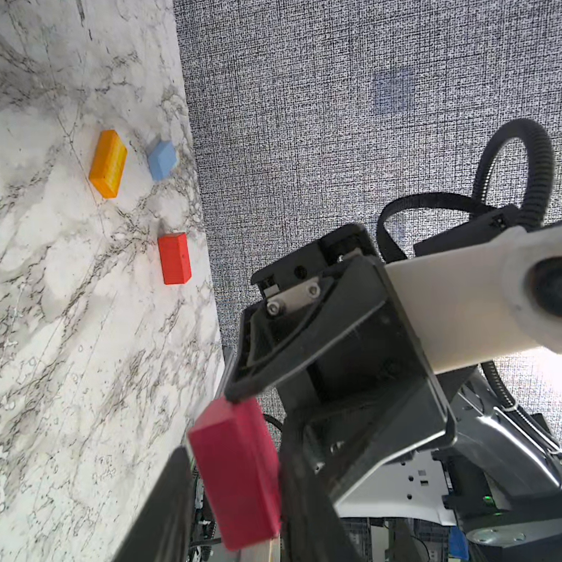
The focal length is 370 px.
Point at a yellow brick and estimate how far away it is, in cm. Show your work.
Location: (109, 159)
Opposite edges: (101, 194), (116, 132)
Apparent span = sqrt((116 - 101)**2 + (194 - 132)**2) = 64 px
Real span ~ 6.2 cm
Depth = focal length * real span / apparent span = 370 * 6.2 / 64 = 35.8 cm
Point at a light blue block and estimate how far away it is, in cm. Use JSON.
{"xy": [164, 155], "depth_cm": 47.6}
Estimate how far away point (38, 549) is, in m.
0.252
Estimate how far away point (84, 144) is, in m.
0.335
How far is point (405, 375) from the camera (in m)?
0.152
